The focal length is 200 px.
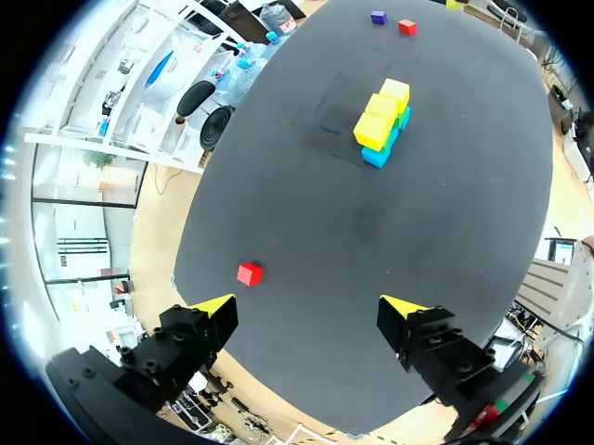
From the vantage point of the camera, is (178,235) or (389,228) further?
(178,235)

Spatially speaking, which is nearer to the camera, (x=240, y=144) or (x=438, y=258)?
(x=438, y=258)

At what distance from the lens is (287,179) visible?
1.063 ft

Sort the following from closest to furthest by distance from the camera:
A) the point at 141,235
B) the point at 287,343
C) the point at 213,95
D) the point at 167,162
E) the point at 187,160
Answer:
the point at 287,343
the point at 213,95
the point at 167,162
the point at 187,160
the point at 141,235

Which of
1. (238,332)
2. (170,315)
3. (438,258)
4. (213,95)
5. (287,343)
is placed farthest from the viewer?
(213,95)

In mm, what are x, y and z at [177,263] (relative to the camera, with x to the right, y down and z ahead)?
(-361, 104, 458)

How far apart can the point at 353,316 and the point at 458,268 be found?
0.573ft

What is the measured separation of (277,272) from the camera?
32.6 centimetres

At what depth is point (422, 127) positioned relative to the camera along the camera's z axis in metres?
0.234

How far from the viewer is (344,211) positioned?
0.931 feet

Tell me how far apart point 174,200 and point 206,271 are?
1.792 metres

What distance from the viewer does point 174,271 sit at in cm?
46.5

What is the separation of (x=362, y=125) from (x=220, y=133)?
40.97 inches

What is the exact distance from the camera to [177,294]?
65.63 inches

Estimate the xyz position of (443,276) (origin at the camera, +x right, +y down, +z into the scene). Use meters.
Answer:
(0.194, 0.071, 0.221)

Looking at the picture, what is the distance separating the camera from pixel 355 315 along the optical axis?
0.889 ft

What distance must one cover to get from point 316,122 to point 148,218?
280.1cm

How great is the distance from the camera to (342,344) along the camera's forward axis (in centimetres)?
27.5

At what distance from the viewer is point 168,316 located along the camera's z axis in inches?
2.51

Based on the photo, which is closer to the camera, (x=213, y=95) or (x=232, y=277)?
(x=232, y=277)

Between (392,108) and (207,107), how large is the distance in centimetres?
133.2

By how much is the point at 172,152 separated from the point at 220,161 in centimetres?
123.7

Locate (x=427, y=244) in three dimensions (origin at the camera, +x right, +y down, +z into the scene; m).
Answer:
(0.168, 0.024, 0.233)
